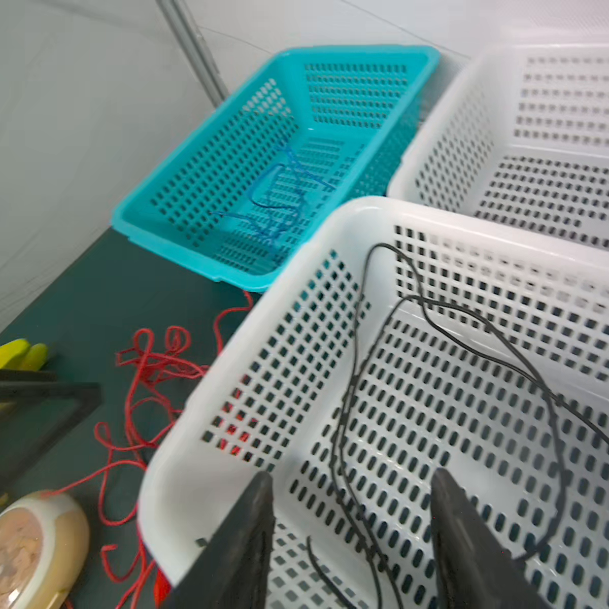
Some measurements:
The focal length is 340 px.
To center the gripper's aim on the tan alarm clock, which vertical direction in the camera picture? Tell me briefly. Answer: Down, as the camera sees it.
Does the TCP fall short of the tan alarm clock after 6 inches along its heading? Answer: no
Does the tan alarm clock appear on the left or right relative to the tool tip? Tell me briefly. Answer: Left, I think.
